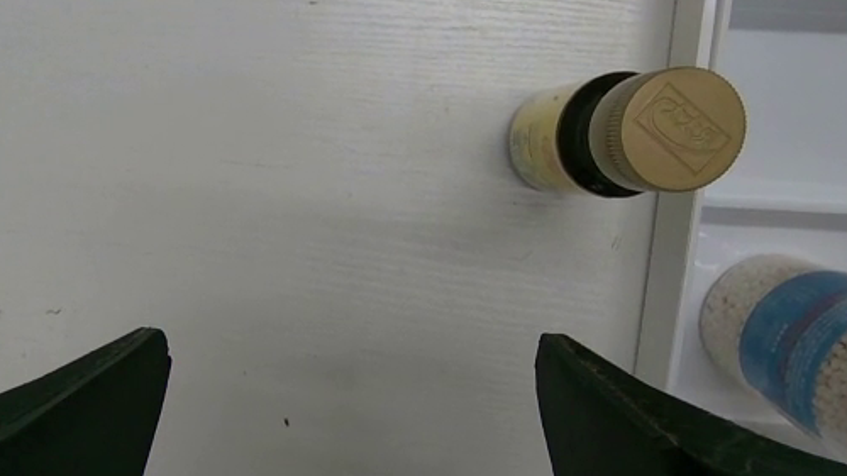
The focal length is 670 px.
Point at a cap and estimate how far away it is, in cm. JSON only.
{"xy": [668, 129], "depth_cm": 14.7}
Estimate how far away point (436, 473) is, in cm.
32.7
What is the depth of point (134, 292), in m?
0.323
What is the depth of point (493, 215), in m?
0.301
